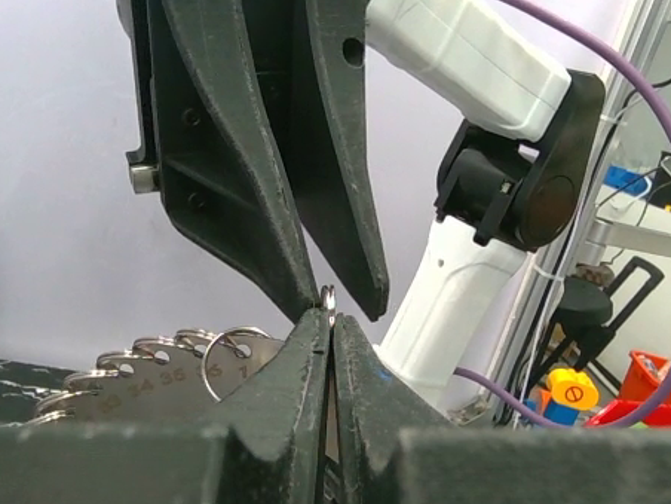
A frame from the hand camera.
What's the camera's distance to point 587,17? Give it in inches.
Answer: 27.0 in.
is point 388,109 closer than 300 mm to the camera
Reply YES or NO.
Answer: NO.
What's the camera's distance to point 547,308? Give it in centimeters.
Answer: 77.4 cm.
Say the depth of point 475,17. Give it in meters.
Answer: 0.343 m.
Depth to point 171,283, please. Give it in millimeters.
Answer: 714 mm.
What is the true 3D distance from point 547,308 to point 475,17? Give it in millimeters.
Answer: 521 mm.
